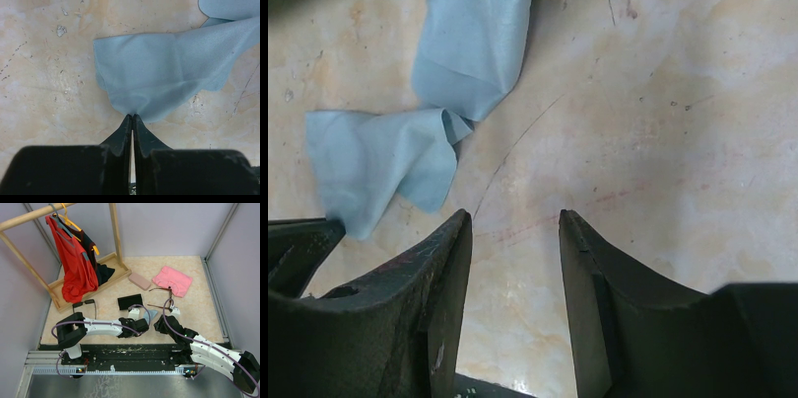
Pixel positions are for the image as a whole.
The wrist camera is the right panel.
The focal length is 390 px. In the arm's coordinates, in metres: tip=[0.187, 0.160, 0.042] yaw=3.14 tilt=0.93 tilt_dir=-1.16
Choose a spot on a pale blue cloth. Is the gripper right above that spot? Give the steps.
Pale blue cloth: pixel (468, 53)
Spot straight below the gripper: (553, 205)
Error right in the picture ≈ -0.043 m
Error up in the picture ≈ 0.073 m
Picture right, in the arm's axes = (cos(yaw), sin(yaw)) = (cos(3.14), sin(3.14)) = (-1.000, 0.002)
Picture up, in the arm's axes = (-sin(yaw), cos(yaw)) = (-0.002, -1.000)
Move = error right × picture right + error up × picture up = -0.043 × (-1.000, 0.002) + 0.073 × (-0.002, -1.000) = (0.043, -0.073) m
Target = tip + move = (0.187, 0.160) + (0.043, -0.073) = (0.230, 0.087) m
Length of the move = √(0.043² + (-0.073)²) = 0.085 m
Lined up (within 0.02 m)? 0.085 ≥ 0.02, so no
